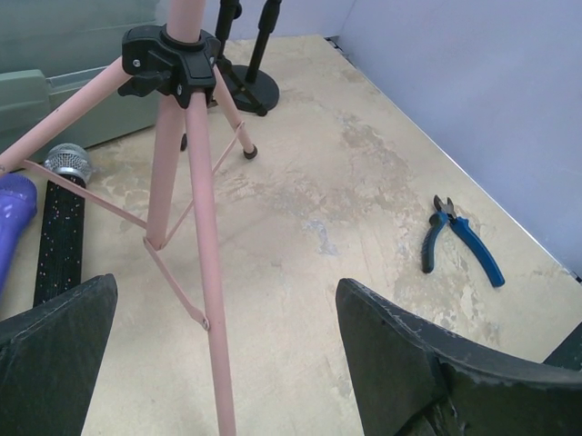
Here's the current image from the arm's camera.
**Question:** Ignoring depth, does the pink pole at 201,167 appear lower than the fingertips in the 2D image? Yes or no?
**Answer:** No

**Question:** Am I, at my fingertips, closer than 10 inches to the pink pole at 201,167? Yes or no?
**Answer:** Yes

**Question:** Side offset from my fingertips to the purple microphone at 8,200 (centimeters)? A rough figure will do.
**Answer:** Left: 22 centimeters

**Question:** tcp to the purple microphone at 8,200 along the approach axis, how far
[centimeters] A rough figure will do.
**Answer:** 18 centimeters

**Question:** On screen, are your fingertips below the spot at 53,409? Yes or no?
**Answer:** No

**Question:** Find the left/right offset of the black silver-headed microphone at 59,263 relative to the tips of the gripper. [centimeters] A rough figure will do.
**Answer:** Left: 16 centimeters

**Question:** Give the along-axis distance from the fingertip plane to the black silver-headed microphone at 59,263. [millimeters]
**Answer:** 131 millimeters

